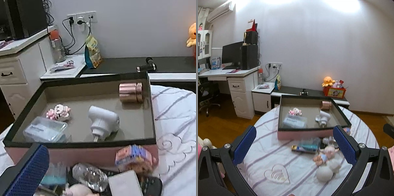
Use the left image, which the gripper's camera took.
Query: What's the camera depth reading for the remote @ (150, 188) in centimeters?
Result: 26.2
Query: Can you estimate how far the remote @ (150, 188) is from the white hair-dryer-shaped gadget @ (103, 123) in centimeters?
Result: 14.6
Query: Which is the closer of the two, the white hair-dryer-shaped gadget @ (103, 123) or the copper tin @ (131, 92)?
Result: white hair-dryer-shaped gadget
